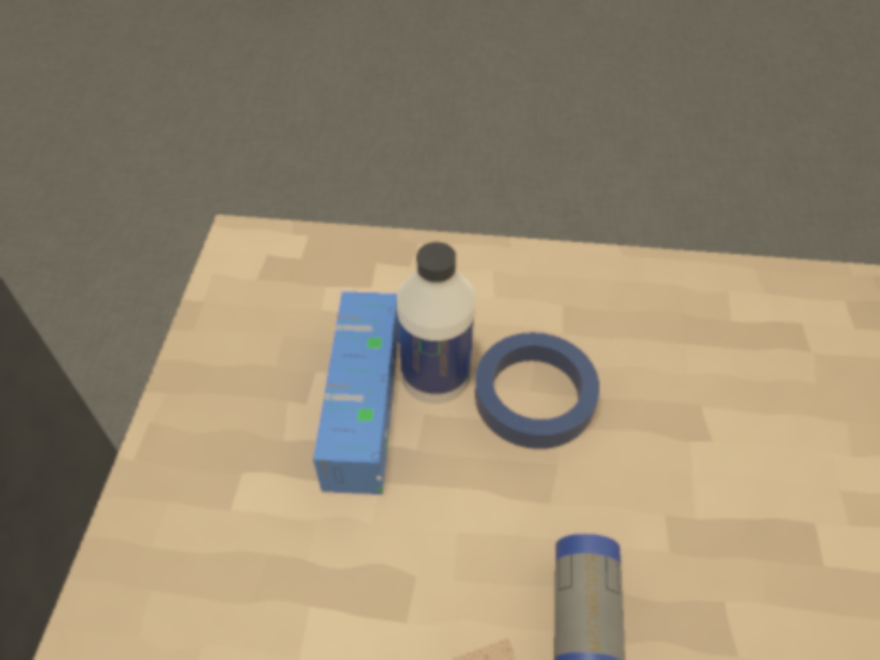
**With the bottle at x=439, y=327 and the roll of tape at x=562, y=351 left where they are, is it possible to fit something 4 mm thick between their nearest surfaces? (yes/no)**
yes

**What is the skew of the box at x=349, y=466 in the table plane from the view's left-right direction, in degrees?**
87

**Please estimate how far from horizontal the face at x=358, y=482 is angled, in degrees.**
90

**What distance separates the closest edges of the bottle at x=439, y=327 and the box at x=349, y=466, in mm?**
5

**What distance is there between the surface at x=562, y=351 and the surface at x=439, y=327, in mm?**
144

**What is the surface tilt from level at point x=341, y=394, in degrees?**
0

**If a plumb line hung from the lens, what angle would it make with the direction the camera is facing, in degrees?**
38

